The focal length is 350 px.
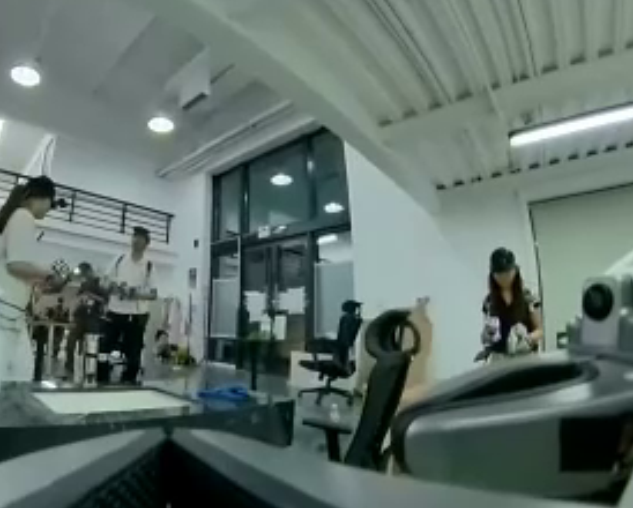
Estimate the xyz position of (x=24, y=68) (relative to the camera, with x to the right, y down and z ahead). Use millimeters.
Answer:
(-4168, -3050, 3693)

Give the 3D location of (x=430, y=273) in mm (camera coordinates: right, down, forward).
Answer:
(1491, 246, 4807)

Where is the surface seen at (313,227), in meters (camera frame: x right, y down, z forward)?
(-0.051, -0.448, 6.089)

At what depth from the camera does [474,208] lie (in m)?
4.652

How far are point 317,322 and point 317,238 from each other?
1.397 metres

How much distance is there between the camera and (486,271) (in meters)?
4.489

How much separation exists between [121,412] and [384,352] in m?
0.814

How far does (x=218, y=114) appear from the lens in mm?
6410

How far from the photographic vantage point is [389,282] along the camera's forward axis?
16.492 feet

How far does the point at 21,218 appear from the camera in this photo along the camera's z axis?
1.219 meters

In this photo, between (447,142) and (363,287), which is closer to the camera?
(447,142)

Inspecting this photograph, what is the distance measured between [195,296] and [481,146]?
5.364 meters

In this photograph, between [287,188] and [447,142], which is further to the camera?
[287,188]

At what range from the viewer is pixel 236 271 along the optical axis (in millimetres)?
6747

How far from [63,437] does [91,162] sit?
6.914 m

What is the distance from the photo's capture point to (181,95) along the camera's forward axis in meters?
5.475

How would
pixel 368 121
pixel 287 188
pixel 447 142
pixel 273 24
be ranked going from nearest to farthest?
pixel 273 24 → pixel 368 121 → pixel 447 142 → pixel 287 188

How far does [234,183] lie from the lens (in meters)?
7.168

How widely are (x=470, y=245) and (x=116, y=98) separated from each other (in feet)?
20.615

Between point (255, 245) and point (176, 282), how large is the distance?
174.1 centimetres

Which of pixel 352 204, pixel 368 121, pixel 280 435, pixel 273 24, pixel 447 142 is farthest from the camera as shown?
pixel 352 204

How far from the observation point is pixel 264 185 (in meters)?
6.892

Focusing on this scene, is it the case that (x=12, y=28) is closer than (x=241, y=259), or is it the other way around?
(x=12, y=28)
